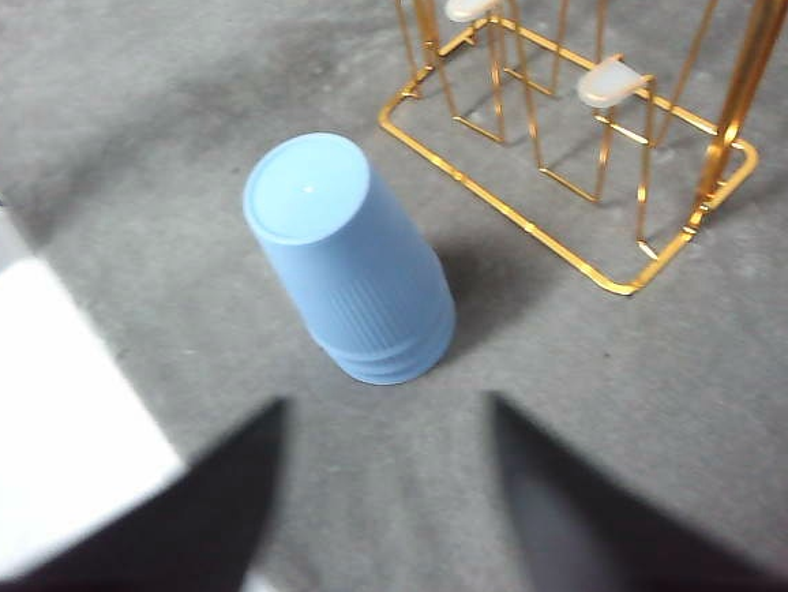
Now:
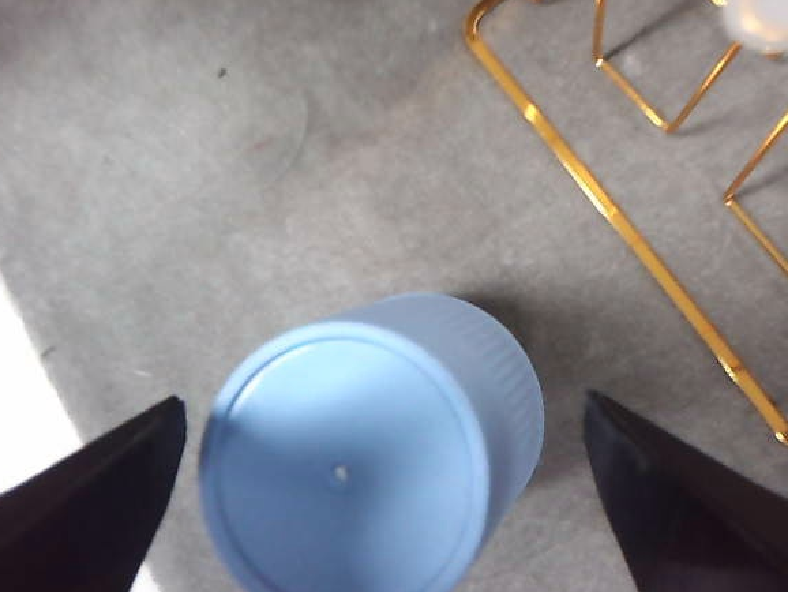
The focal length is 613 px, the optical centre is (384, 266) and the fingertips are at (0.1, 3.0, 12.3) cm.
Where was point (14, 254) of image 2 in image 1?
[98, 299]
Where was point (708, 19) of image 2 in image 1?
[514, 88]
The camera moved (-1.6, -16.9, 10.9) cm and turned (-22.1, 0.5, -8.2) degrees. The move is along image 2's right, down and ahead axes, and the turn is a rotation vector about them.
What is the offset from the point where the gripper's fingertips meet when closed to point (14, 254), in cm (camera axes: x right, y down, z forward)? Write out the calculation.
In image 1: (98, 299)
Lens distortion: small
Corrected for the turn = (98, 299) rotated by (22.1, -0.5, 8.2) degrees = (87, 9)
Disparity in y = 9 − 254 = -245 px
Pixels from centre = 9 − 266 = -257 px
Depth = (focal length × move down − pixels from centre × move ahead) ÷ disparity = (613 × (-16.9) − (-257) × 10.9) ÷ (-245) = (-10359.7 − (-2801.3)) ÷ (-245) = -7558.4 ÷ (-245) = 30.9 cm
Right of the camera = (x − centre x) × depth ÷ focal length = (14 − 384) × 30.9 ÷ 613 = -18.7 cm
Down from the camera = (y − centre y) × depth ÷ focal length = (254 − 266) × 30.9 ÷ 613 = -0.6 cm
Offset = (right, down, depth) − fingertips = (-18.7, -0.6, 30.9) − (0.1, 3.0, 12.3) = (-18.8, -3.6, 18.6) cm
Between the fingers? no
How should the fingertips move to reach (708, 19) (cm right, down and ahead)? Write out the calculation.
In image 1: (514, 88)
Lens distortion: small
Corrected for the turn = (514, 88) rotated by (22.1, -0.5, 8.2) degrees = (584, -189)
Disparity in y = -189 − 19 = -208 px
Pixels from centre = -189 − 266 = -455 px
Depth = (focal length × move down − pixels from centre × move ahead) ÷ disparity = (613 × (-16.9) − (-455) × 10.9) ÷ (-208) = (-10359.7 − (-4959.5)) ÷ (-208) = -5400.2 ÷ (-208) = 26.0 cm
Right of the camera ≈ 13.6 cm
Down from the camera ≈ -10.4 cm
Offset = (right, down, depth) − fingertips = (13.6, -10.4, 26.0) − (0.1, 3.0, 12.3) = (13.5, -13.4, 13.7) cm
Between the fingers? no
